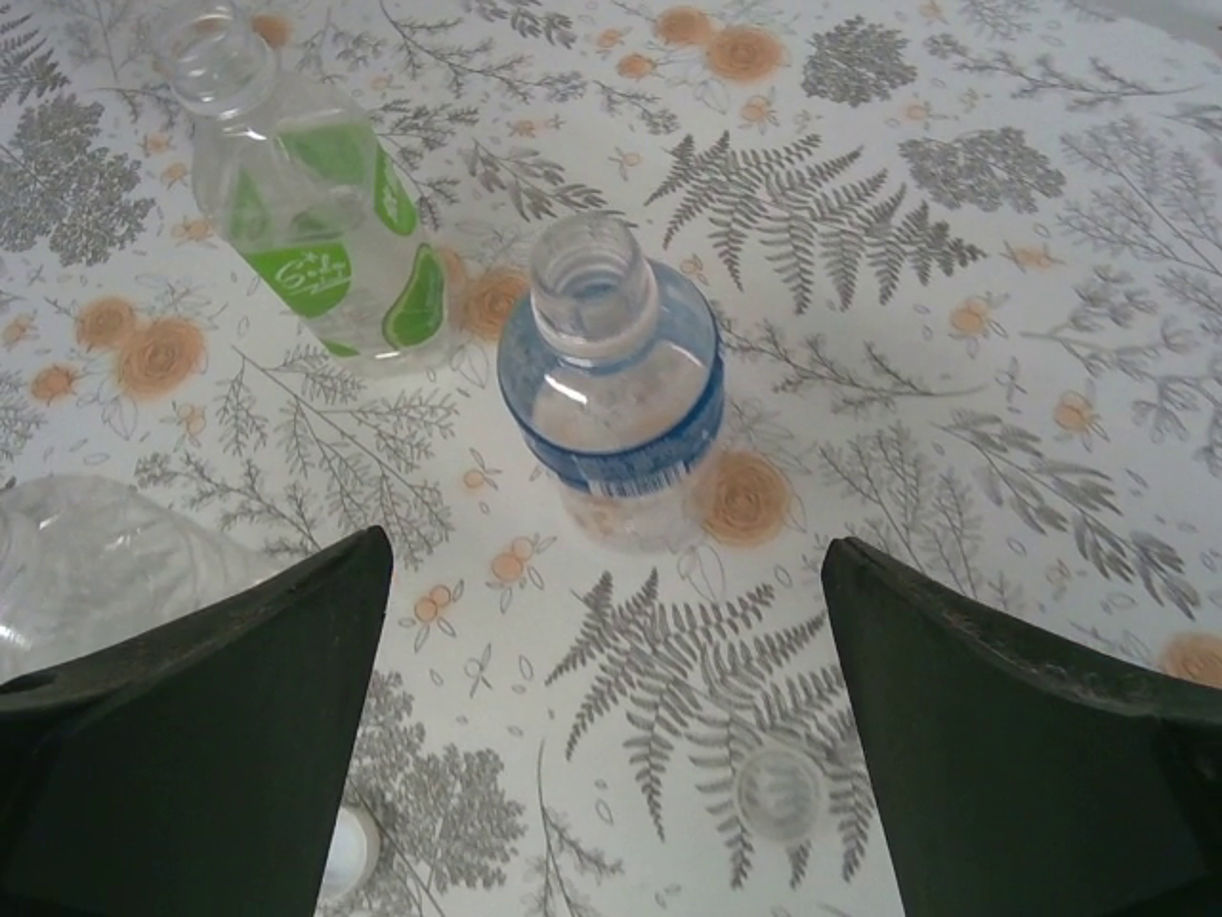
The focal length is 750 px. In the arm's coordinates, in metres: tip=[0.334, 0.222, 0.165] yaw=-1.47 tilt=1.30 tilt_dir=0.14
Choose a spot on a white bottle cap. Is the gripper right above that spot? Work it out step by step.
White bottle cap: at (344, 854)
Where the gripper would land: (658, 672)
Offset right in the picture ~ -0.114 m
Offset up in the picture ~ -0.064 m
Picture right, in the arm's axes = (cos(yaw), sin(yaw)) = (cos(-1.47), sin(-1.47)) = (0.101, -0.995)
Picture up, in the arm's axes = (-sin(yaw), cos(yaw)) = (0.995, 0.101)
Move = offset right * picture right + offset up * picture up = -0.114 * (0.101, -0.995) + (-0.064) * (0.995, 0.101) = (-0.075, 0.107) m
New position = tip + move = (0.334, 0.222) + (-0.075, 0.107) = (0.259, 0.329) m
Distance to move = sqrt((-0.075)**2 + 0.107**2) = 0.131 m
Lined up (within 0.02 m)? 0.131 >= 0.02, so no
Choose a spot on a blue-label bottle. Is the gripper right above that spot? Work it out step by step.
Blue-label bottle: at (611, 383)
Where the gripper would land: (658, 672)
Offset right in the picture ~ -0.002 m
Offset up in the picture ~ 0.051 m
Picture right, in the arm's axes = (cos(yaw), sin(yaw)) = (cos(-1.47), sin(-1.47)) = (0.101, -0.995)
Picture up, in the arm's axes = (-sin(yaw), cos(yaw)) = (0.995, 0.101)
Move = offset right * picture right + offset up * picture up = -0.002 * (0.101, -0.995) + 0.051 * (0.995, 0.101) = (0.051, 0.007) m
New position = tip + move = (0.334, 0.222) + (0.051, 0.007) = (0.385, 0.229) m
Distance to move = sqrt(0.051**2 + 0.007**2) = 0.051 m
Lined up (within 0.02 m)? 0.051 >= 0.02, so no
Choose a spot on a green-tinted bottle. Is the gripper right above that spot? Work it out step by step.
Green-tinted bottle: at (316, 220)
Where the gripper would land: (658, 672)
Offset right in the picture ~ -0.106 m
Offset up in the picture ~ 0.132 m
Picture right, in the arm's axes = (cos(yaw), sin(yaw)) = (cos(-1.47), sin(-1.47)) = (0.101, -0.995)
Picture up, in the arm's axes = (-sin(yaw), cos(yaw)) = (0.995, 0.101)
Move = offset right * picture right + offset up * picture up = -0.106 * (0.101, -0.995) + 0.132 * (0.995, 0.101) = (0.121, 0.119) m
New position = tip + move = (0.334, 0.222) + (0.121, 0.119) = (0.455, 0.341) m
Distance to move = sqrt(0.121**2 + 0.119**2) = 0.170 m
Lined up (within 0.02 m)? 0.170 >= 0.02, so no
